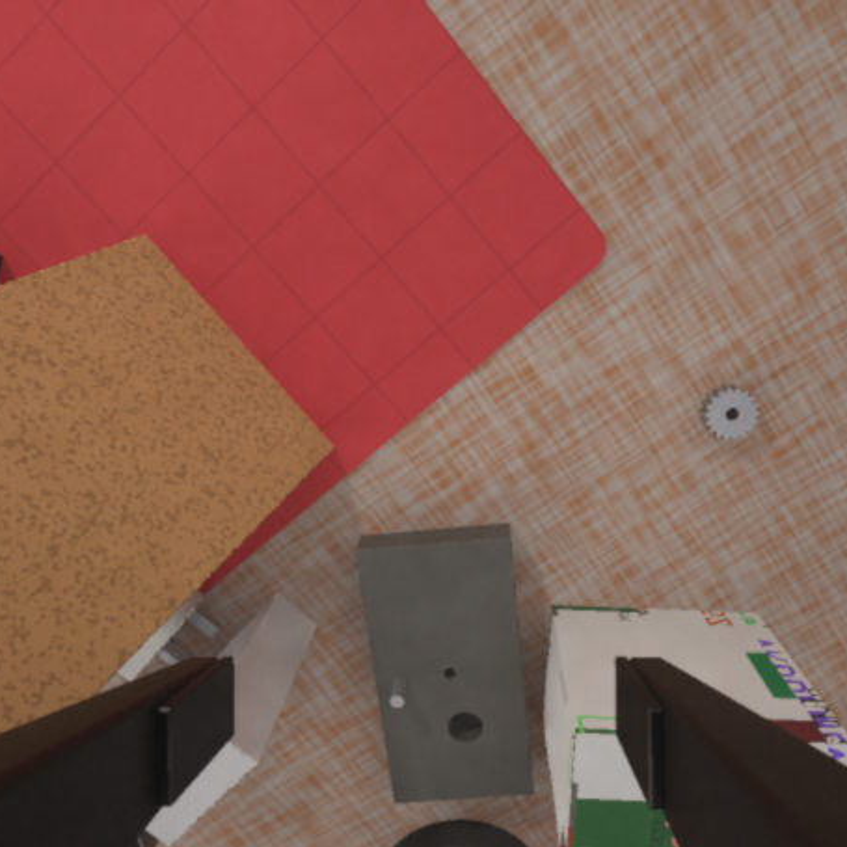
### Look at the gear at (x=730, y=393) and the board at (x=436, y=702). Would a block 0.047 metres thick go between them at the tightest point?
yes

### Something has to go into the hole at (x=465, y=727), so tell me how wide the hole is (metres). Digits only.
0.017

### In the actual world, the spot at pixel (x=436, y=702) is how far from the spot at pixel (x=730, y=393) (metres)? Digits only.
0.193

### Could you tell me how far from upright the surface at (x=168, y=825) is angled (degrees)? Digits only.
90

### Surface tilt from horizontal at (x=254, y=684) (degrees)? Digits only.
90

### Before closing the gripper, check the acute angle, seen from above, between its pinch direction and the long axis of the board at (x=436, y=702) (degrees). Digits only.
85

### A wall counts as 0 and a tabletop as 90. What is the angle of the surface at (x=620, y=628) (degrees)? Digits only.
0

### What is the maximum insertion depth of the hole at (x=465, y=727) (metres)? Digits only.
0.011

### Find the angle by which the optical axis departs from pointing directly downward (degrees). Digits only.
15

